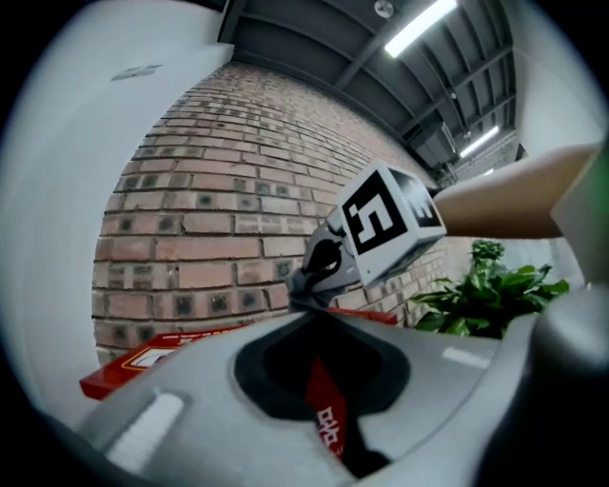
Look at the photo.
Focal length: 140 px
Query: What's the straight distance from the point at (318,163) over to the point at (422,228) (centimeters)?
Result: About 58.6 cm, straight-line.
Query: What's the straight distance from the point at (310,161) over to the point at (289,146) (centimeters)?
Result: About 10.4 cm, straight-line.
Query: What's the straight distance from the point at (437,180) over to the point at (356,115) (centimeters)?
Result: About 308.1 cm, straight-line.
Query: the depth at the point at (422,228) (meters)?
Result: It's 0.076 m away.
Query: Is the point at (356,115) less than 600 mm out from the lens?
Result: nope
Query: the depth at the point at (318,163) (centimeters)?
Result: Close to 56.2 cm.
